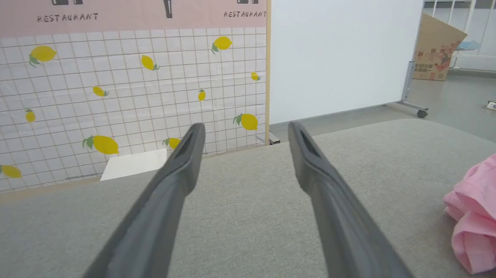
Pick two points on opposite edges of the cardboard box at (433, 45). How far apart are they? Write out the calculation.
Actual span ≈ 55.5 cm
Edges: (418, 78), (445, 23)
Span in the image = √((445 − 418)² + (78 − 23)²) = 61 px
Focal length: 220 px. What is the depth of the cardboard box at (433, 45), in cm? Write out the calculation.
Distance = focal length × actual span ÷ span in the image = 220 × 55.5 ÷ 61 = 200.2 cm
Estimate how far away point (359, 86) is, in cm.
125.4
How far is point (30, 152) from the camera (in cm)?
70.0
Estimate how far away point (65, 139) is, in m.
0.721
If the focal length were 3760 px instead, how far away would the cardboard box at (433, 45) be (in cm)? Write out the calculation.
Distance = focal length × actual span ÷ span in the image = 3760 × 55.5 ÷ 61 = 3421.0 cm
